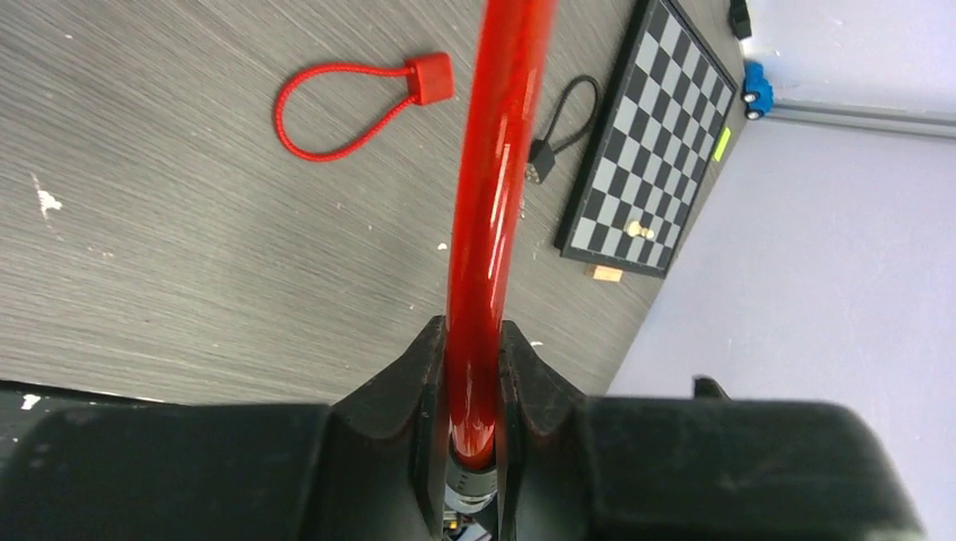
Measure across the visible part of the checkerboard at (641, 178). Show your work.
Physical size: about 30.8 cm
Endpoints: (612, 264), (693, 29)
Apparent size = sqrt((693 - 612)^2 + (264 - 29)^2) = 249 px
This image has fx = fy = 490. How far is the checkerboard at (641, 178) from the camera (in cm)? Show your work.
Depth = focal length * physical size / apparent size = 490 * 30.8 / 249 = 60.6 cm
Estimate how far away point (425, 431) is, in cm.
7.9
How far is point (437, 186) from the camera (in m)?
0.43
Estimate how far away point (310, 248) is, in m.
0.36
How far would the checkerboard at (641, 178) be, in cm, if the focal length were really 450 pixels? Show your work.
Depth = focal length * physical size / apparent size = 450 * 30.8 / 249 = 55.7 cm
